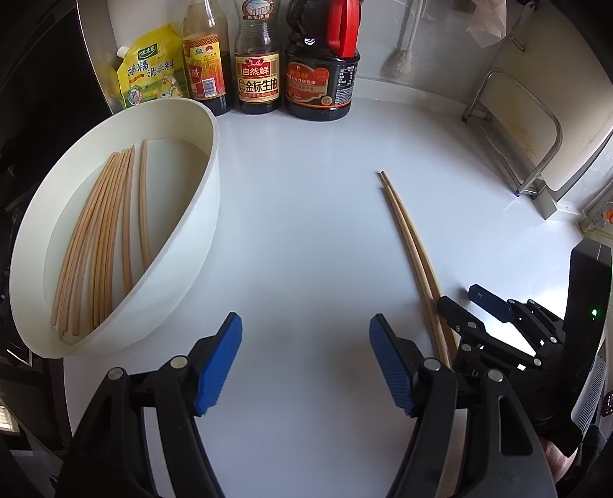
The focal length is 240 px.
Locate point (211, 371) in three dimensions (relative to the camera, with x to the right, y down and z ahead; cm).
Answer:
(-3.6, 4.3, 7.6)

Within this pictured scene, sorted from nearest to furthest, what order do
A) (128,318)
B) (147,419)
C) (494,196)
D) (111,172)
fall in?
1. (128,318)
2. (147,419)
3. (111,172)
4. (494,196)

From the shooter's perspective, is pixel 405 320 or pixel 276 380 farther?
pixel 405 320

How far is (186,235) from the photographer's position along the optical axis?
4.87 inches

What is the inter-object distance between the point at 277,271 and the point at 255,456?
15.7cm

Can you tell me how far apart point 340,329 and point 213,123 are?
0.197 m

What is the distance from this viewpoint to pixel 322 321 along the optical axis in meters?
0.181

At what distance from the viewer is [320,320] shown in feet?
0.594

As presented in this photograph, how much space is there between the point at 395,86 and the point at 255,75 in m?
0.254

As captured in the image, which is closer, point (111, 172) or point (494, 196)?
point (111, 172)

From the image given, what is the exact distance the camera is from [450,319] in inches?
6.34

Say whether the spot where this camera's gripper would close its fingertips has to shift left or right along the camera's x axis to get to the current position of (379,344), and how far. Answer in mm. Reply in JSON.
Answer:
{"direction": "right", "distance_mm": 36}

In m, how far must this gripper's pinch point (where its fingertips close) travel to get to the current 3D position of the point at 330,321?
0.057

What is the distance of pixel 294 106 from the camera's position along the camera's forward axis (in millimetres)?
284

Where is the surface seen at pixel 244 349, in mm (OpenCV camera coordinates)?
(-48, 72, 167)

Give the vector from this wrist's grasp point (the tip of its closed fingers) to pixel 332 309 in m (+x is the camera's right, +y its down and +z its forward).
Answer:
(0.022, 0.008, 0.055)

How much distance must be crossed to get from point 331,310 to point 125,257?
0.188 meters

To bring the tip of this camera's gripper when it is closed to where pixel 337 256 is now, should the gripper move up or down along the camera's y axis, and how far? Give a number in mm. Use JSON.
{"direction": "up", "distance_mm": 35}

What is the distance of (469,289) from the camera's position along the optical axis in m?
0.192

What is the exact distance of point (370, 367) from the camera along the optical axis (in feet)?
0.544

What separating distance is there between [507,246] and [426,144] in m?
0.192

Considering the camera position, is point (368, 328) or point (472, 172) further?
point (472, 172)

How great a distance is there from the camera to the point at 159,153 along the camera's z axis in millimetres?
224

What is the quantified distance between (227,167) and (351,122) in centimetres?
19.2

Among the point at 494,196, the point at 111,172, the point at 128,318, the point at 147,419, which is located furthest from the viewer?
the point at 494,196

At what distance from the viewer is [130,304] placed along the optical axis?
0.097 metres

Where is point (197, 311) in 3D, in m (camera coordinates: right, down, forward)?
(-0.090, 0.046, 0.177)
